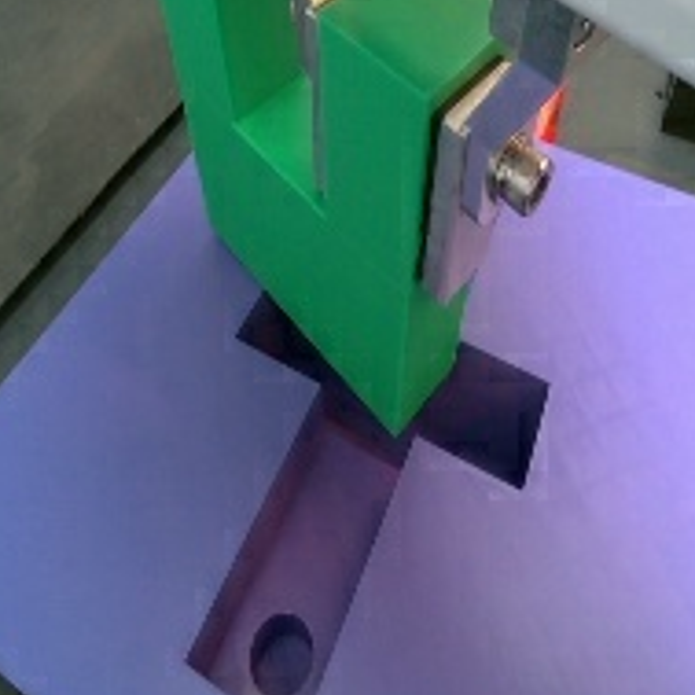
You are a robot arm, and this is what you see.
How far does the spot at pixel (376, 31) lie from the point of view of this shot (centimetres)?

Roughly 11.6 cm.

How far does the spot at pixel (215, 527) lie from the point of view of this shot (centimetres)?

Roughly 17.0 cm.

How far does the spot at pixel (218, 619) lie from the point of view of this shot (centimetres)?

Roughly 16.5 cm.

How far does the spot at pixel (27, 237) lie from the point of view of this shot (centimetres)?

Roughly 29.0 cm.

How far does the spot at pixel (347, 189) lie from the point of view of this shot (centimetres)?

Roughly 14.1 cm.

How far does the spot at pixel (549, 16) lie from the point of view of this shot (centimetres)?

Roughly 9.1 cm.

